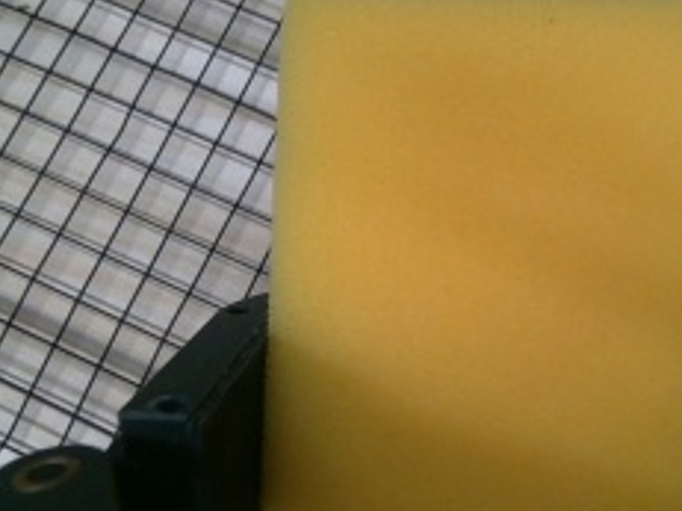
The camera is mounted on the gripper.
camera depth of the yellow sponge at (521, 329) = 3.0 inches
deeper of the spot at pixel (364, 329) and the spot at pixel (140, 104) = the spot at pixel (140, 104)
distance from camera to the spot at pixel (491, 379) = 3.0 inches
est. distance the spot at pixel (547, 172) to the yellow sponge at (521, 329) = 0.8 inches
depth of the spot at pixel (547, 172) = 3.1 inches
depth order the spot at pixel (166, 293) vs the spot at pixel (405, 358) - farther = the spot at pixel (166, 293)
range to the spot at pixel (214, 181) = 7.2 inches
